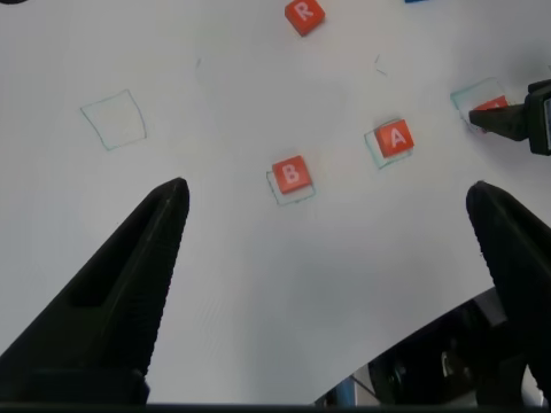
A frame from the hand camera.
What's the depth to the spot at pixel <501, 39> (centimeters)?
Roughly 39.2 cm.
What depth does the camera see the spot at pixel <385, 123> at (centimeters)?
Its depth is about 38.3 cm.
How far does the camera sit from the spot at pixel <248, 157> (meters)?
Somewhere near 0.375 m.
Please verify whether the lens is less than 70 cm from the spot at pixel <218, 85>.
yes
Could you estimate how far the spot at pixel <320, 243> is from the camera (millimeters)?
Roughly 375 mm from the viewpoint.
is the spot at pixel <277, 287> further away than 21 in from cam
no
